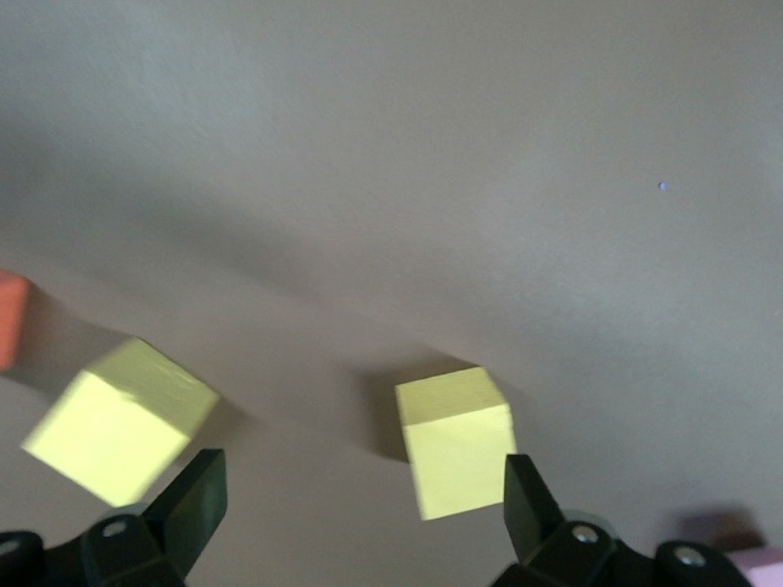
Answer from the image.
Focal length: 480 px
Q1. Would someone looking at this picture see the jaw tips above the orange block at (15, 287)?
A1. No.

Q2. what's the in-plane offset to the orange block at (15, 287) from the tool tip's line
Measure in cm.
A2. 21.6cm to the left / 5.8cm up.

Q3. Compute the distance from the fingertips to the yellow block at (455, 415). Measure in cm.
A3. 11.0cm.

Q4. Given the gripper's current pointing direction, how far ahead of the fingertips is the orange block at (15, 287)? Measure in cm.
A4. 12.1cm.

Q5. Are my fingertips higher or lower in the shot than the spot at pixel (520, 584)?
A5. Higher.

